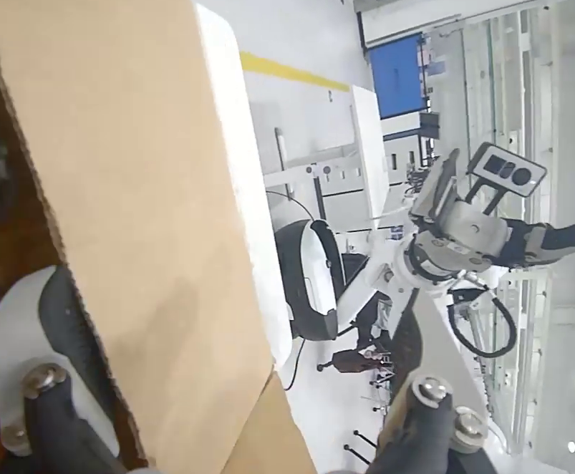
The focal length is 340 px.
more remote of point [563, 74] and point [275, 219] - Point [563, 74].
point [395, 63] or point [5, 403] farther away - Point [395, 63].
far object point [192, 107] vs point [376, 74] - Point [376, 74].
point-to-point distance point [192, 107]–point [5, 403] - 0.5 ft.
point [271, 16] camera distance - 8.5 ft.
distance point [563, 74] to point [395, 63] - 10.0 ft.
point-to-point distance point [271, 16]–point [376, 74] - 15.9 ft.
